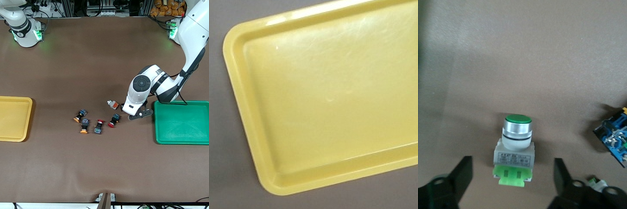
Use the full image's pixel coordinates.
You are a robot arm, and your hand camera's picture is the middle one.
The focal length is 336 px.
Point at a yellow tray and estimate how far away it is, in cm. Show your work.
Location: (352, 84)
Edges: (334, 1), (375, 173)
Apparent size = √((375 − 334)² + (173 − 1)²) = 177 px
True size ≈ 26.2 cm
Depth = focal length × true size / apparent size = 336 × 26.2 / 177 = 49.7 cm
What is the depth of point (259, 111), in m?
0.515
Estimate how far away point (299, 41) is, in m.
0.490
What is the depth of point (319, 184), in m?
0.523
